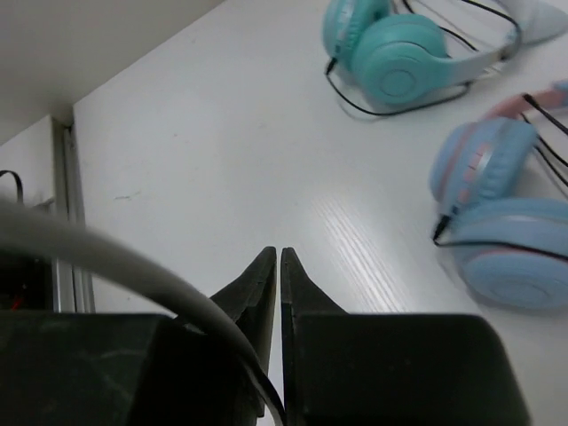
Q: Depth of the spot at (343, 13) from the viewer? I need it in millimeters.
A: about 351 millimeters
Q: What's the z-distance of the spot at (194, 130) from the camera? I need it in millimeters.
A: about 463 millimeters
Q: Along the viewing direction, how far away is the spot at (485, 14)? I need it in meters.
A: about 0.376 meters
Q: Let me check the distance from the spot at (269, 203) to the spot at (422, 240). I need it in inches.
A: about 6.2 inches
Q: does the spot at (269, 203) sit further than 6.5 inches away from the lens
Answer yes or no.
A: yes
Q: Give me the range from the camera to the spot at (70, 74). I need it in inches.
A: about 22.1 inches
